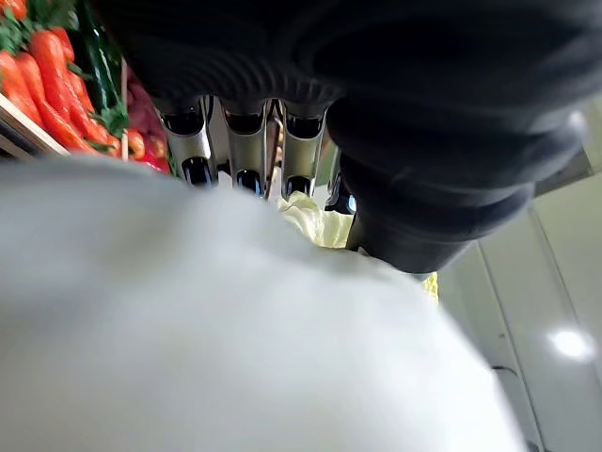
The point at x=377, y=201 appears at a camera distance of 68 mm.
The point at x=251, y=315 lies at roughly 68 mm from the camera.
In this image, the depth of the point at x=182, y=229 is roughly 80 mm.
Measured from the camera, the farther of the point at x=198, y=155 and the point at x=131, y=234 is the point at x=198, y=155.
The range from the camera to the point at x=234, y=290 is 71 mm.
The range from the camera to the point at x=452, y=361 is 71 mm.
